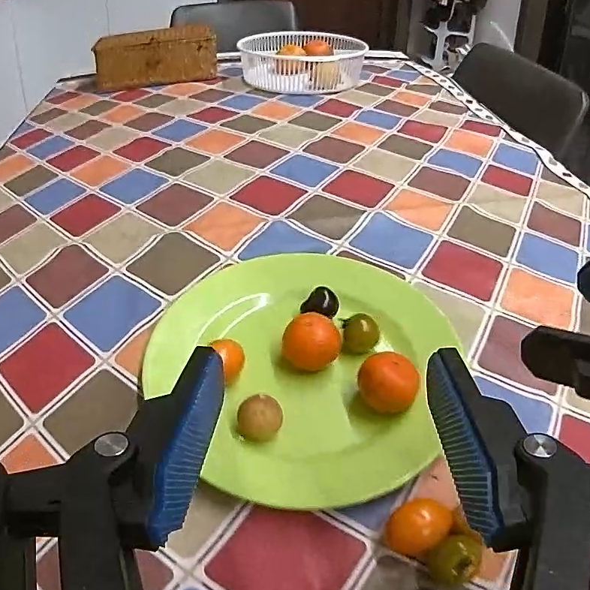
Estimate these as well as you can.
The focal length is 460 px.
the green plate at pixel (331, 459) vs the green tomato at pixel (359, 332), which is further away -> the green tomato
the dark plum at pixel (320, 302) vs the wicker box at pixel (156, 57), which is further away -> the wicker box
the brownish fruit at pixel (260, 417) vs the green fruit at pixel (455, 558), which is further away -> the brownish fruit
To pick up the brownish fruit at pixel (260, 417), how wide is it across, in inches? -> 1.1 in
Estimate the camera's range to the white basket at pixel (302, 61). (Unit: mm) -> 797 mm
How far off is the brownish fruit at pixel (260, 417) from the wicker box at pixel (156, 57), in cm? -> 79.8 cm
